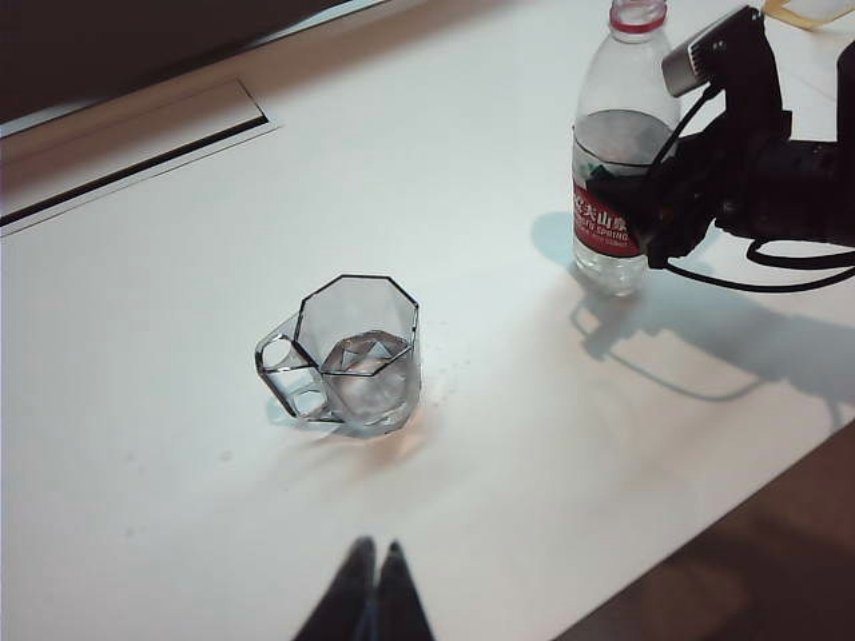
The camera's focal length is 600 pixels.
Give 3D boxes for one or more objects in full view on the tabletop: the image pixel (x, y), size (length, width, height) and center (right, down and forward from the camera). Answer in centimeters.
clear glass mug: [349, 357], [10.7, 7.8, 10.3], [-5.6, 3.4, 42.9] cm

